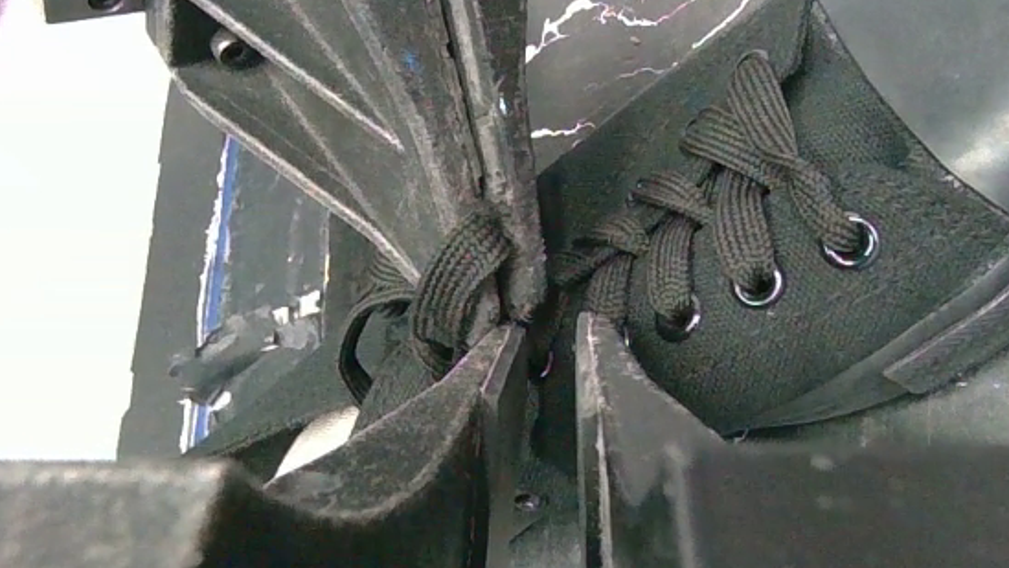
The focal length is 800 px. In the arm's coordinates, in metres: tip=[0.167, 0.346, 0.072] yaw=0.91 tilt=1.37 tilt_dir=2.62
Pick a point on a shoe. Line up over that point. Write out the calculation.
Shoe: pixel (853, 184)
Going straight down, the gripper lands at: (543, 332)
Error right in the picture ≈ 0.058 m
Error up in the picture ≈ 0.016 m
Picture right, in the arm's axes = (cos(yaw), sin(yaw)) = (cos(0.91), sin(0.91)) = (0.614, 0.790)
Picture up, in the arm's axes = (-sin(yaw), cos(yaw)) = (-0.790, 0.614)
Move = error right · picture right + error up · picture up = 0.058 · (0.614, 0.790) + 0.016 · (-0.790, 0.614) = (0.023, 0.056) m
Goal = tip + move = (0.167, 0.346) + (0.023, 0.056) = (0.190, 0.402) m
Length of the move = √(0.023² + 0.056²) = 0.061 m
Lined up before the move (within 0.02 m)? 0.061 ≥ 0.02, so no
